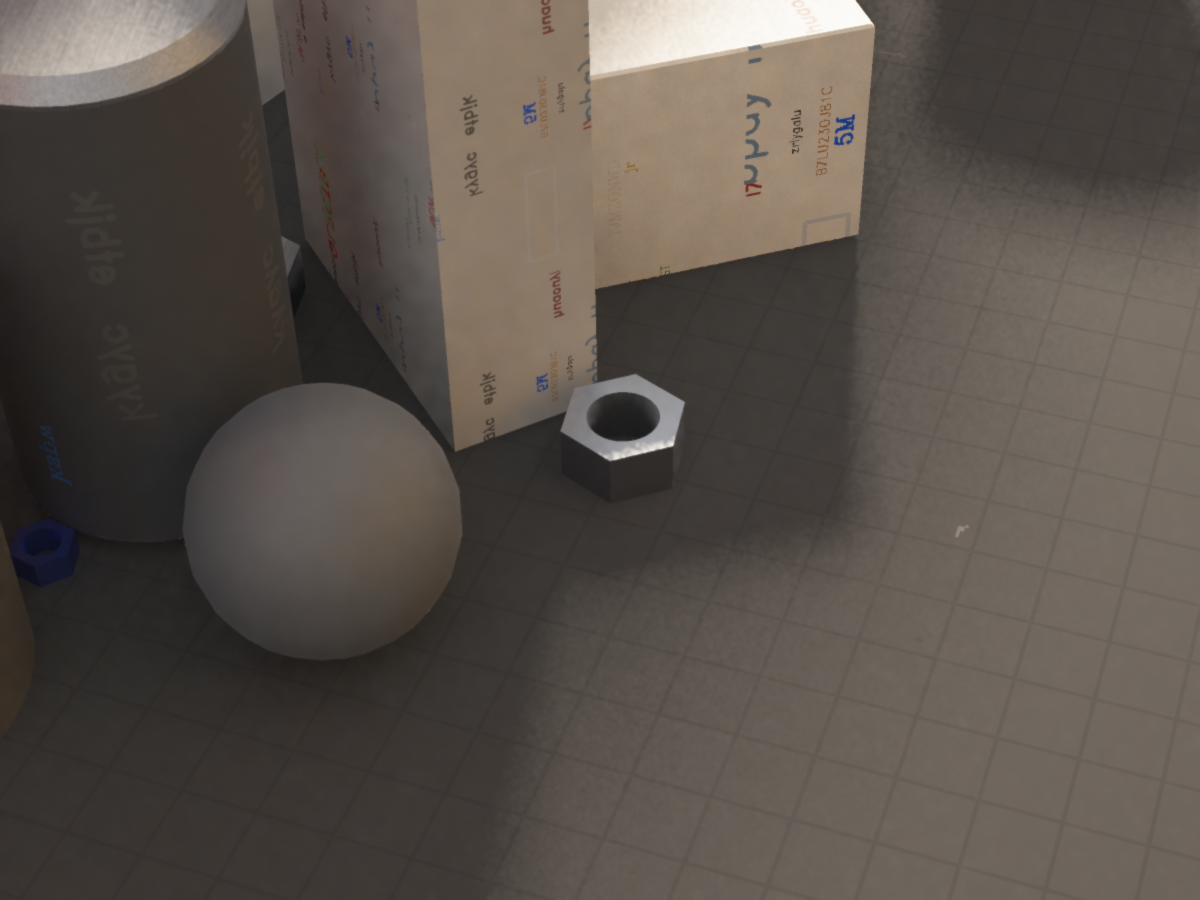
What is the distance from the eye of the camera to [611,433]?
50.2cm

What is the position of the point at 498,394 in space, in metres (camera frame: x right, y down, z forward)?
(-0.023, -0.013, 0.494)

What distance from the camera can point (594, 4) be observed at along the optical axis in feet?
1.712

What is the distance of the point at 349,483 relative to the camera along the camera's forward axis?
1.371 feet

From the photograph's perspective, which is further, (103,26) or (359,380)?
(359,380)

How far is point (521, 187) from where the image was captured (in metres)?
0.459

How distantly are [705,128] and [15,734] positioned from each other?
213 millimetres

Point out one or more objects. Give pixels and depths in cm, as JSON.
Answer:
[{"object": "nut", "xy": [40, 542], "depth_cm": 47.7}]

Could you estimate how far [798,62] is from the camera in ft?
1.687

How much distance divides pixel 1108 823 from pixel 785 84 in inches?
7.68

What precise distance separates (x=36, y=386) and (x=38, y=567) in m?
0.042

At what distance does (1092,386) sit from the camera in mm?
513

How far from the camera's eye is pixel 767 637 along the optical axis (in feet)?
1.497

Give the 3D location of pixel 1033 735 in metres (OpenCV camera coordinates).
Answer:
(0.087, 0.058, 0.436)

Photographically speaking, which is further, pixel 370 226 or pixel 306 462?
pixel 370 226

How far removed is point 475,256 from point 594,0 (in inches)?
3.65

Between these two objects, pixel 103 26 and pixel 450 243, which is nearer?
pixel 103 26

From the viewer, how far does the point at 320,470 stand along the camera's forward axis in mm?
417
